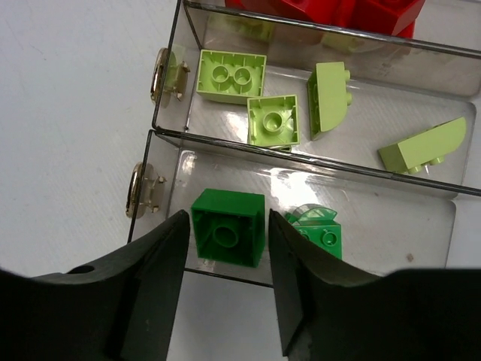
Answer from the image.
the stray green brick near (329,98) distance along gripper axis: 0.090 m
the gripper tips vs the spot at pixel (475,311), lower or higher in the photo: higher
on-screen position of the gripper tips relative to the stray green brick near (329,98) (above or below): below
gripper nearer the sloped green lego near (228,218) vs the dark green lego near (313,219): the sloped green lego
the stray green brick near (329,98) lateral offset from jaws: right: 0.066 m
